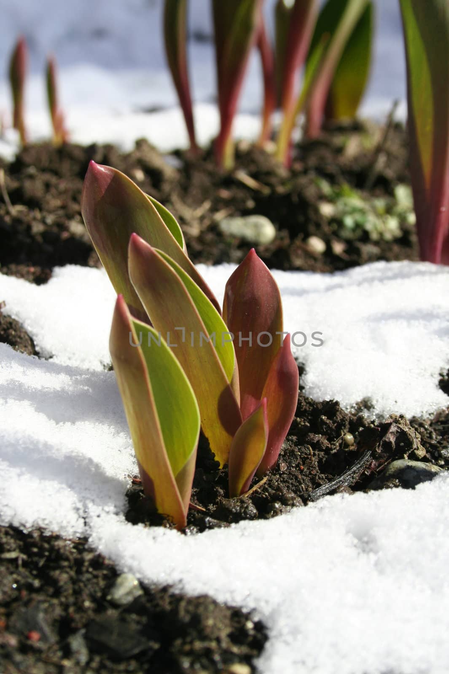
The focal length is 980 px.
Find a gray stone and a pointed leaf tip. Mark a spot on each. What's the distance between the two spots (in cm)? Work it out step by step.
Gray stone: at (405, 474), depth ≈ 38.6 cm
Pointed leaf tip: at (253, 325), depth ≈ 37.3 cm
Gap across the image ≈ 8.4 cm
Depth gap = 38.6 - 37.3 = 1.3 cm
Distance = √(gap across the image² + depth gap²) = √(8.4² + 1.3²) = 8.5 cm
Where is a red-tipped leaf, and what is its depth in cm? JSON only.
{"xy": [156, 413], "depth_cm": 31.5}
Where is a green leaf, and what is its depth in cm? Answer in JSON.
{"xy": [192, 346], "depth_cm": 35.2}
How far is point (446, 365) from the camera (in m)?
0.447
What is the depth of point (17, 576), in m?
0.329
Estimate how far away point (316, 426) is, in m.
0.419
